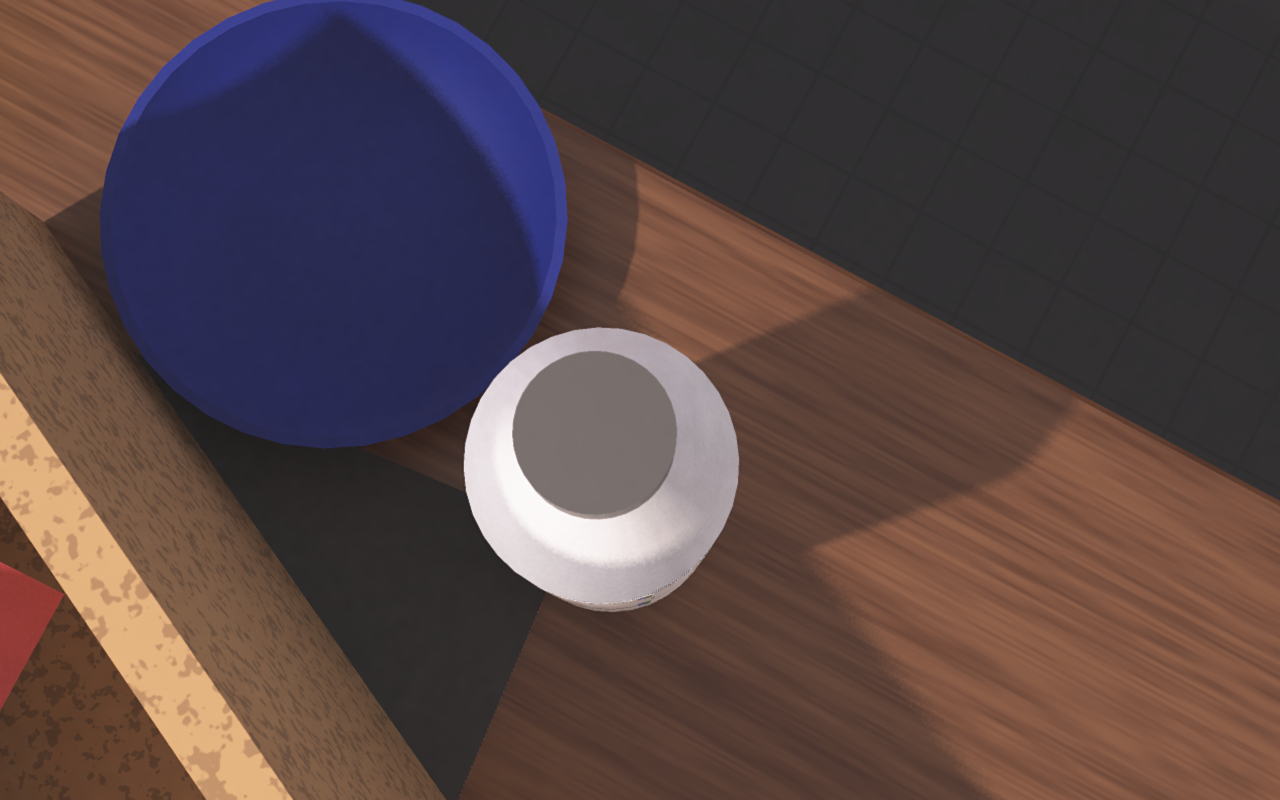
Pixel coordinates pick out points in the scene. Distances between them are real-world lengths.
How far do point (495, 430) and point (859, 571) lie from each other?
176 mm

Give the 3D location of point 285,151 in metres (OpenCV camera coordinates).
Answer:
(-0.103, -0.072, 0.522)

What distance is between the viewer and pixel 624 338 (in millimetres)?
380

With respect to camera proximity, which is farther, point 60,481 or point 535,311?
point 535,311

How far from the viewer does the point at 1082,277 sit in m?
1.263

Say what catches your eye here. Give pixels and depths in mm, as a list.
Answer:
- bottle (602, 467): 326 mm

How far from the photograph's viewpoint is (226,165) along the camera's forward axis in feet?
1.703

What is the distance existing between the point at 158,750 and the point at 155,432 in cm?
9.7

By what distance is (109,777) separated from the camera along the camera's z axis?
500 mm

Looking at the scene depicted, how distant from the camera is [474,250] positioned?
517 mm

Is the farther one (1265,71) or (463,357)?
(1265,71)

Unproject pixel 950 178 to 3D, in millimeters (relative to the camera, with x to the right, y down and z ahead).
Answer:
(219, -156, 1273)

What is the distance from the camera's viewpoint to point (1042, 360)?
125.5 centimetres

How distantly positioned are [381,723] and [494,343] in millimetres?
108

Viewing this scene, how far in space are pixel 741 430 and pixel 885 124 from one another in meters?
0.801

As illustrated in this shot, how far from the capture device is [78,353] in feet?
1.430

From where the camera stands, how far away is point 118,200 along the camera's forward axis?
1.632 feet

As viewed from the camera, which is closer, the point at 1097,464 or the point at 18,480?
the point at 18,480
